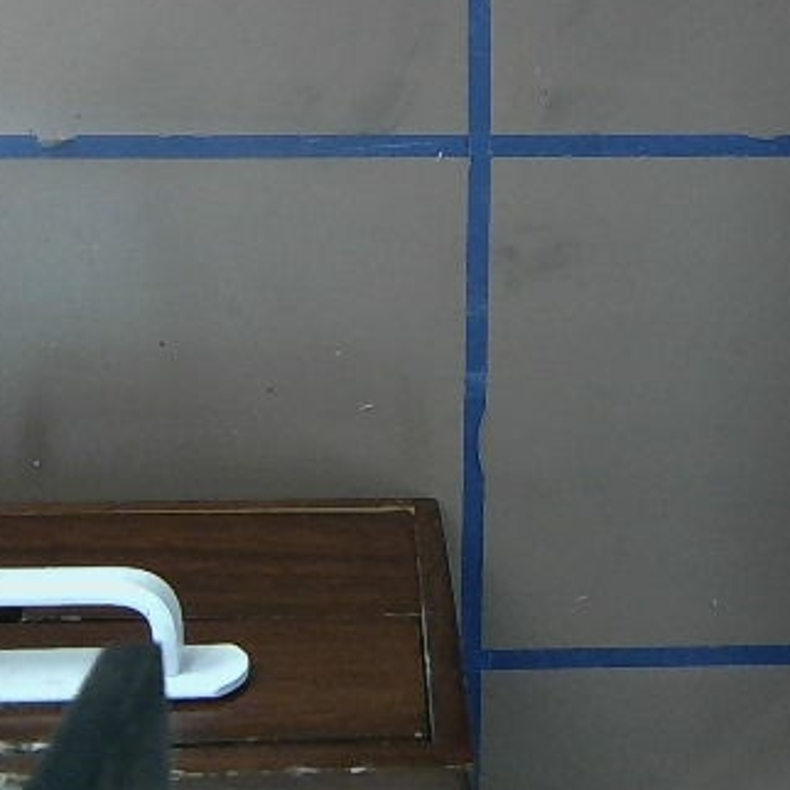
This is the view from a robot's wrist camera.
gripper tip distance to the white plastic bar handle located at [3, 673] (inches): 9.7
